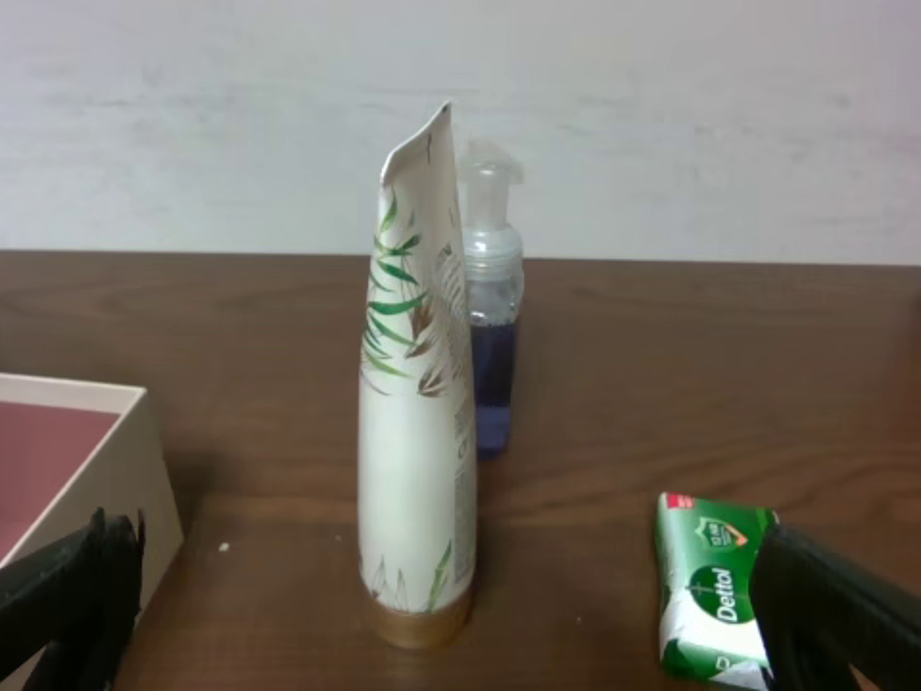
what's the side-to-side gap from the fingers to the green Dettol soap at 710,530
12.4 centimeters to the right.

Does the TCP fall short of the white leaf-printed tube at 417,394 after 7 centimeters along its heading? Answer yes or no.
Yes.

Sideways adjustment for the white leaf-printed tube at 417,394?
0.9 centimeters to the left.

